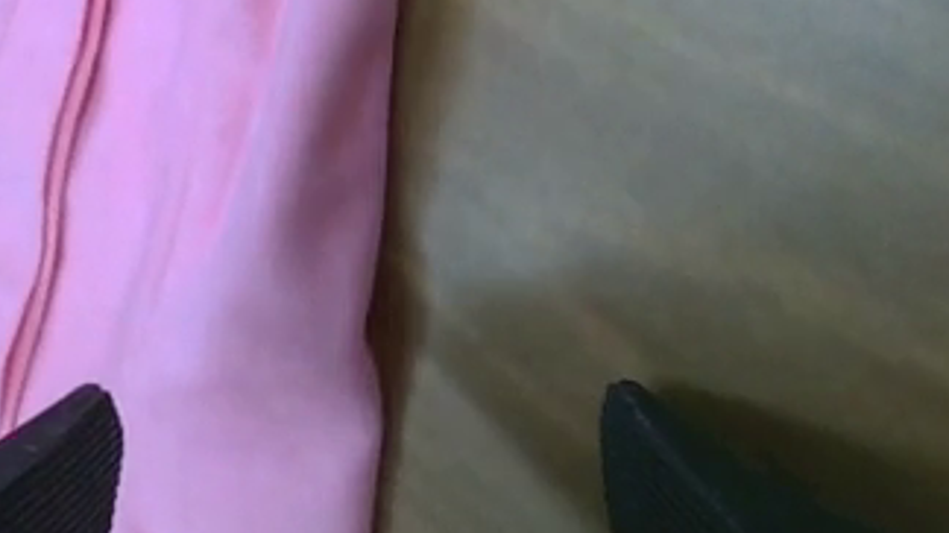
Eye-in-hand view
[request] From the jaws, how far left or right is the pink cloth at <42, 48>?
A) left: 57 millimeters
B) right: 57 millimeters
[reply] A
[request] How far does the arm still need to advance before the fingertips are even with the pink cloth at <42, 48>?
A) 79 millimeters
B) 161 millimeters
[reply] A
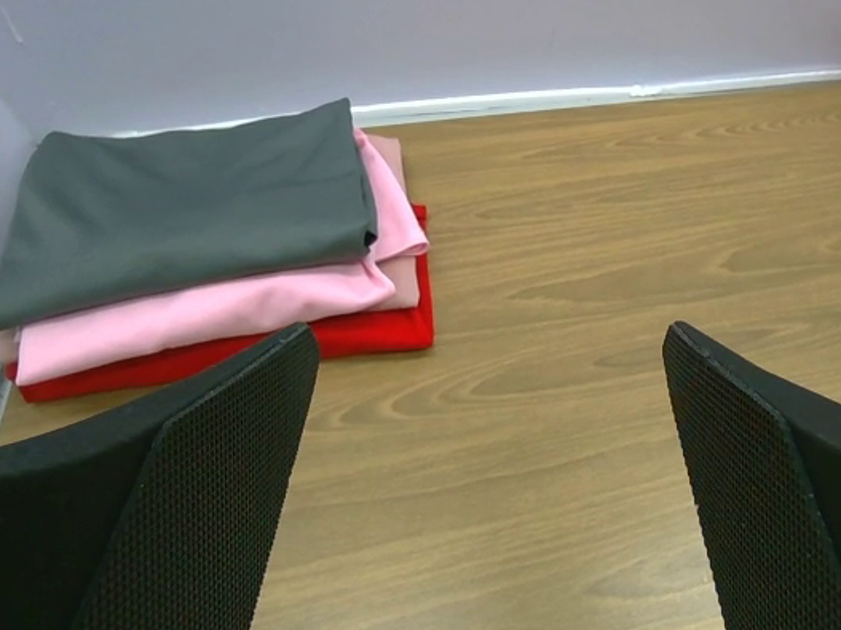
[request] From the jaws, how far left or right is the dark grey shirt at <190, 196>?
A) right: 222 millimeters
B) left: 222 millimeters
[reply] B
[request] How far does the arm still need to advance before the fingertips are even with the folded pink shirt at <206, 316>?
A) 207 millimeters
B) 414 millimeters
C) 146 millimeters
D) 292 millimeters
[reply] C
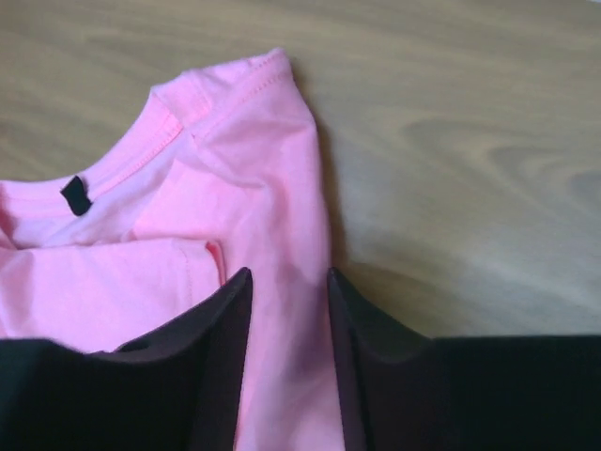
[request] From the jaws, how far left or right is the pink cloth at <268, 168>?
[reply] left: 9 millimeters
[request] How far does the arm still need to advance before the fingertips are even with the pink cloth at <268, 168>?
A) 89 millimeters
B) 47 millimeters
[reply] B
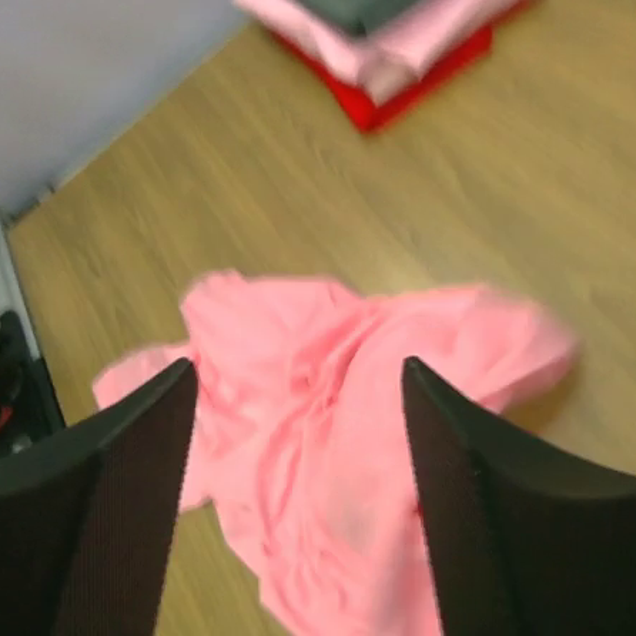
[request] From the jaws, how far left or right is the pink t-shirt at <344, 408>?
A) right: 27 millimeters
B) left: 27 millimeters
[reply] A
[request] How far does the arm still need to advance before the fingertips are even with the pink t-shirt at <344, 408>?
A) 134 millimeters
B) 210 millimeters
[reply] A
